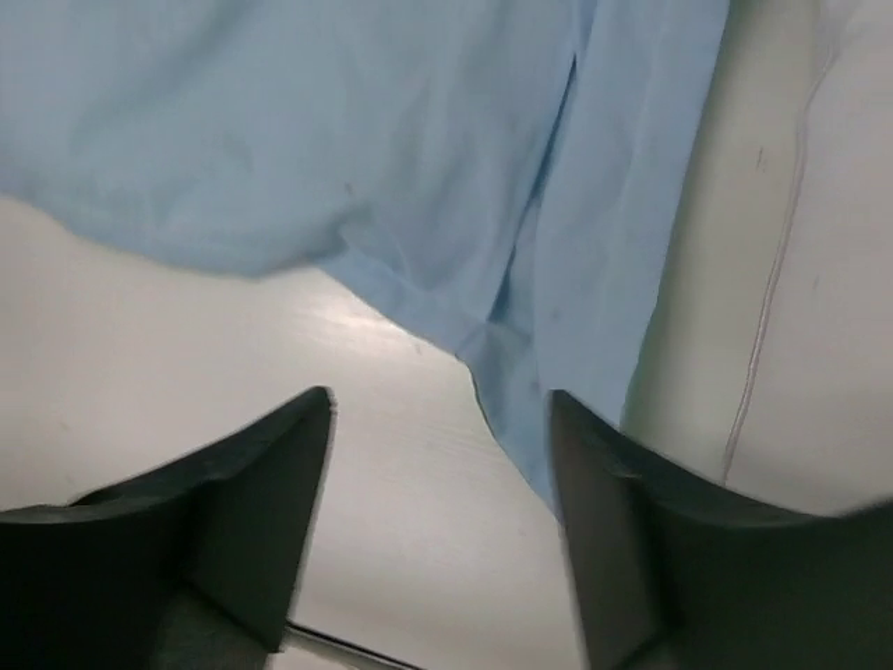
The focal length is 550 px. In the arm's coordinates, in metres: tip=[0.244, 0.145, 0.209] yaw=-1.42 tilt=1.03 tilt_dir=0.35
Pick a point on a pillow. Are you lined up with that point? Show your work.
Pillow: at (811, 445)
Where the gripper would land, going straight down: (548, 401)
Offset right in the image ≈ 0.138 m
Offset up in the image ≈ -0.024 m
Image right, in the arm's axes = (cos(yaw), sin(yaw)) = (cos(-1.42), sin(-1.42)) = (0.150, -0.989)
Image up, in the arm's axes = (-sin(yaw), cos(yaw)) = (0.989, 0.150)
Move = offset right · image right + offset up · image up = 0.138 · (0.150, -0.989) + (-0.024) · (0.989, 0.150) = (-0.003, -0.140) m
New position = tip + move = (0.244, 0.145) + (-0.003, -0.140) = (0.241, 0.005) m
Length of the move = √((-0.003)² + (-0.140)²) = 0.140 m
Lined up (within 0.02 m)? 0.140 ≥ 0.02, so no
